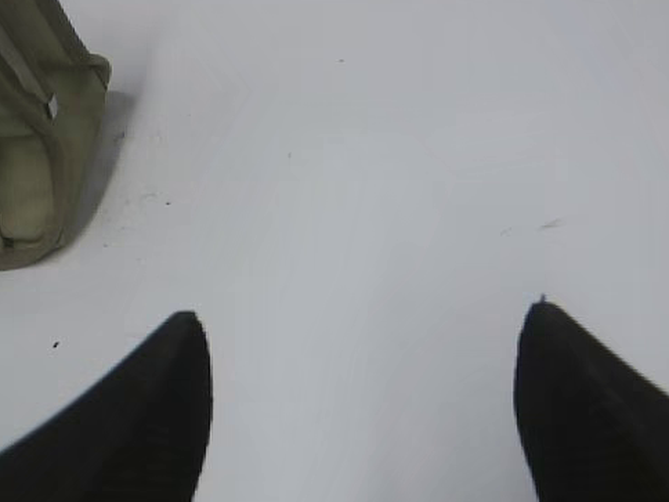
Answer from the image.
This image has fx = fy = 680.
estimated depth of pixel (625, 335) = 13.8 inches
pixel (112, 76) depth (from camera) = 19.4 inches
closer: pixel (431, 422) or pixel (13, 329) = pixel (431, 422)
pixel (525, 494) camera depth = 12.4 inches
